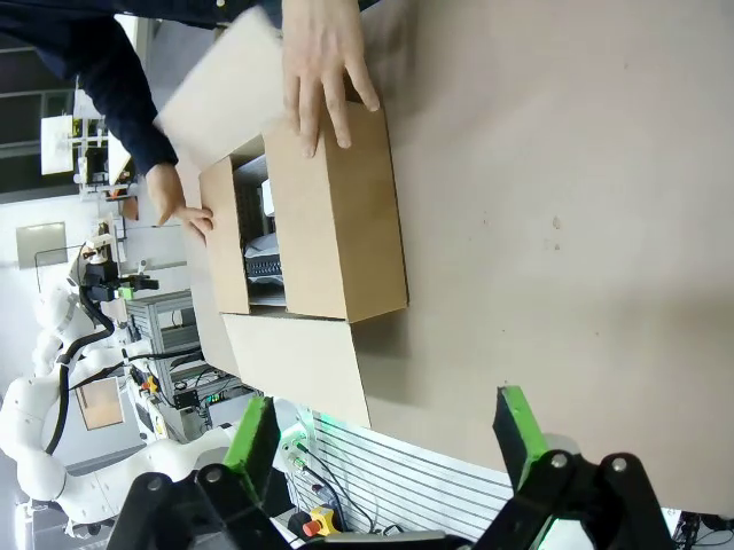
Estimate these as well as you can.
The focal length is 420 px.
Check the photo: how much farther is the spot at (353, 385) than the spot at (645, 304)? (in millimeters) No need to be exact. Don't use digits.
one hundred fifty-five millimetres
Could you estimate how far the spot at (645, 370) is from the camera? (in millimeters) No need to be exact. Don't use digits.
three hundred ten millimetres
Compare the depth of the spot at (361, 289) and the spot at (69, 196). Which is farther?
the spot at (69, 196)
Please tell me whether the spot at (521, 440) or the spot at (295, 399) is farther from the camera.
the spot at (295, 399)
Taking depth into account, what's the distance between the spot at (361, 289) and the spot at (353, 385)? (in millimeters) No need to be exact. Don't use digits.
one hundred ten millimetres
